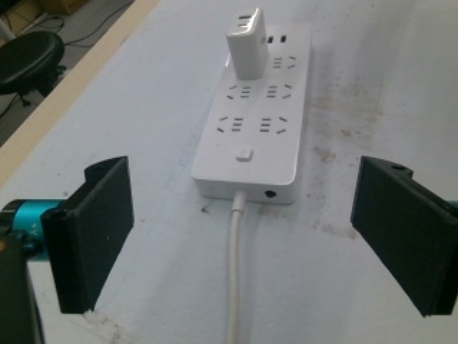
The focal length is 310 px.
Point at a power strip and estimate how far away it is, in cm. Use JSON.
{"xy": [246, 155], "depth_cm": 25.4}
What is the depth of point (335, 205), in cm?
24.4
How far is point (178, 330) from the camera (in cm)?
21.8
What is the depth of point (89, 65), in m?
0.47
